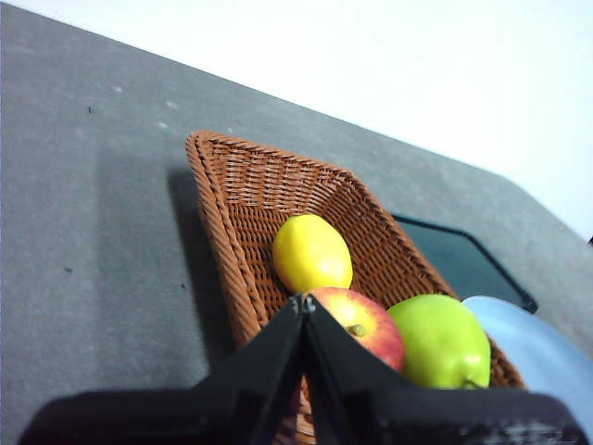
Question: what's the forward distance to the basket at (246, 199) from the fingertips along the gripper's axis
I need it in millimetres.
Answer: 282 millimetres

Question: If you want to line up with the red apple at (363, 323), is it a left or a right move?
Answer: right

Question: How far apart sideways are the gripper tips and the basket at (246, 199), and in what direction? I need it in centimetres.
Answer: 5.6 centimetres left

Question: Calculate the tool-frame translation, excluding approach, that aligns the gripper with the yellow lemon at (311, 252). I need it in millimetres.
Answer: 5 millimetres right, 54 millimetres down

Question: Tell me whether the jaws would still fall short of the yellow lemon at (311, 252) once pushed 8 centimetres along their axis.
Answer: yes

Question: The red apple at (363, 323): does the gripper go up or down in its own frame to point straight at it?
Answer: down

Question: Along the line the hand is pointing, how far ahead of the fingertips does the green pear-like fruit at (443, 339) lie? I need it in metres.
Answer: 0.104 metres

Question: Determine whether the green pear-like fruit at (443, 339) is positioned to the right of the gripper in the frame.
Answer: yes

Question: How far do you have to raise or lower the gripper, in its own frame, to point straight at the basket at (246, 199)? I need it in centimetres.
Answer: 5.0 centimetres down

